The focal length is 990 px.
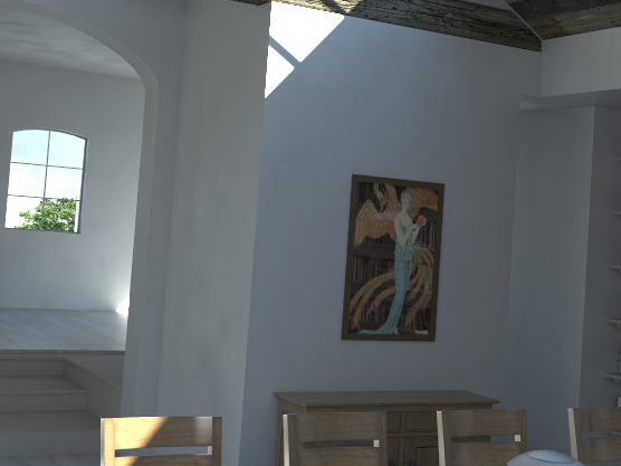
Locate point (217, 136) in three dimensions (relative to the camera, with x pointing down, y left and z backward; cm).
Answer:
(-64, 62, -651)

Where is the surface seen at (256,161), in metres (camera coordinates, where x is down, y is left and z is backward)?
(-0.44, 0.33, -6.03)

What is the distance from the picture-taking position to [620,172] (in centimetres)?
760

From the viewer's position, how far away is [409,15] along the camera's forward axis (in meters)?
6.55

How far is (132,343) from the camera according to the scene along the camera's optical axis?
7.10 metres

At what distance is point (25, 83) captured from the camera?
1157 cm

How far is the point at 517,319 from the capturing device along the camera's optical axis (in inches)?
315

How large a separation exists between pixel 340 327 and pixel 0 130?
664 centimetres

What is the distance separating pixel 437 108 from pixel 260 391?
2211mm

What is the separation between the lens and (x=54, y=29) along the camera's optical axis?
9.28 metres

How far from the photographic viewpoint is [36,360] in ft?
27.1

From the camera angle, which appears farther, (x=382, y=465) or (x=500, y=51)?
(x=500, y=51)

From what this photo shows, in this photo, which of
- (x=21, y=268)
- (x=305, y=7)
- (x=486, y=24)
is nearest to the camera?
(x=305, y=7)

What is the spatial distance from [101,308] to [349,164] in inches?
263

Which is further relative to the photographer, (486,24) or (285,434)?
(486,24)

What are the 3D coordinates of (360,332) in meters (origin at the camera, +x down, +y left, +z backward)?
(0.63, -0.31, -6.42)

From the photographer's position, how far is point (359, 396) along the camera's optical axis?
625 cm

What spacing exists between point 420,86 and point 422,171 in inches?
22.1

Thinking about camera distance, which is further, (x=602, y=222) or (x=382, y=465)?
(x=602, y=222)

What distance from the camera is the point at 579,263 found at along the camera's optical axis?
7505mm

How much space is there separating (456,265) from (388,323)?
666mm

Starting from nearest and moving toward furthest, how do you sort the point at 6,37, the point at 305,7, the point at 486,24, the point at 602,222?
the point at 305,7 → the point at 486,24 → the point at 602,222 → the point at 6,37

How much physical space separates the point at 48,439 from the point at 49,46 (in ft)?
16.0
